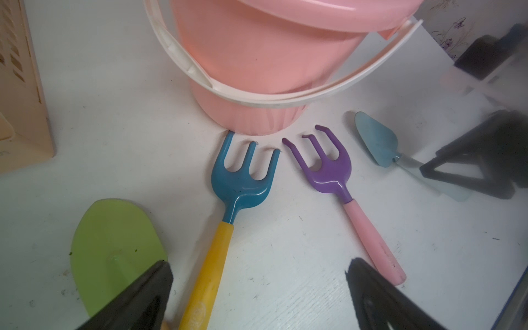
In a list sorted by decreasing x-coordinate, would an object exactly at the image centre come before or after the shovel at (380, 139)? after
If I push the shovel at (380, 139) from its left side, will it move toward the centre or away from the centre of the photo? away from the centre
